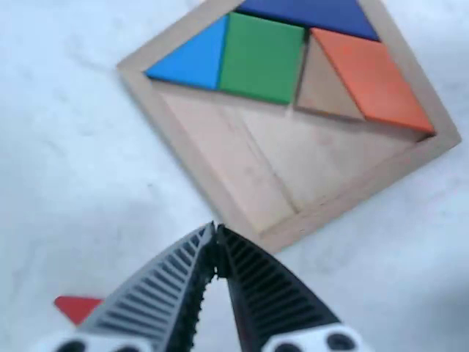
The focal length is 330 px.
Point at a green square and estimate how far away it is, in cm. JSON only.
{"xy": [260, 58], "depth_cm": 15.5}
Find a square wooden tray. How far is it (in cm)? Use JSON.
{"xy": [184, 150], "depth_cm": 16.4}
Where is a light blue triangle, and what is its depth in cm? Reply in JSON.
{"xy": [192, 61], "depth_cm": 15.6}
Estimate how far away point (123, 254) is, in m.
0.182
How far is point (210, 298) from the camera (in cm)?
18.5
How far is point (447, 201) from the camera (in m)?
0.176
